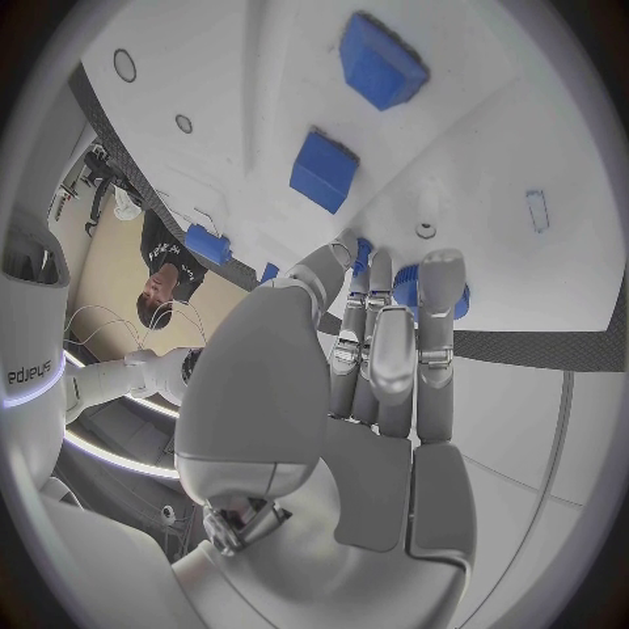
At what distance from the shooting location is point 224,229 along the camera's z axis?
199mm

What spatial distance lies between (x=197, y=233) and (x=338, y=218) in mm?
199

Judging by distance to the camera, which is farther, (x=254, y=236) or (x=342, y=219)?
(x=254, y=236)

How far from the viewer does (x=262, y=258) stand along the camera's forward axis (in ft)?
0.647

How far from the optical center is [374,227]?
3.82 inches

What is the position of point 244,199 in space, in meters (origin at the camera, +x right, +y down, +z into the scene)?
(-0.060, -0.076, 0.126)

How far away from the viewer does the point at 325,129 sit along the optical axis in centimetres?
5.1

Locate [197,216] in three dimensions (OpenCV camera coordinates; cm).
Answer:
(-11.7, -7.8, 14.1)

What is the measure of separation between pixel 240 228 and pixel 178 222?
173 millimetres

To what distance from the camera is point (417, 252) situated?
96 millimetres

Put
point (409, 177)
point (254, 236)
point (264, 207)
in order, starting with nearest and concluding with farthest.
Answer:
point (409, 177)
point (264, 207)
point (254, 236)

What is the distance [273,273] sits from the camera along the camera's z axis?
0.195 metres

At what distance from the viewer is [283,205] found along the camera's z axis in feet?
0.363

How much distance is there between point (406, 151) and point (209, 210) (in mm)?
147

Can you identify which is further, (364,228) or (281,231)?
(281,231)

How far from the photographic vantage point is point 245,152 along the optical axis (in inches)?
2.90

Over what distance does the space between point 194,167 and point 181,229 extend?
0.288m

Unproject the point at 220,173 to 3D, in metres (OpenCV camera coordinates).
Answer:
(-0.071, -0.084, 0.104)

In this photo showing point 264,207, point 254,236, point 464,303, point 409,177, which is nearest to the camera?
point 409,177

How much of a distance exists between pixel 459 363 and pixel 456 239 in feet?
3.275

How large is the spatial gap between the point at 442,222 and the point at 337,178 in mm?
55

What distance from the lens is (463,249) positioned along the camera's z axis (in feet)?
0.246

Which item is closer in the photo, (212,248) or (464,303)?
(464,303)
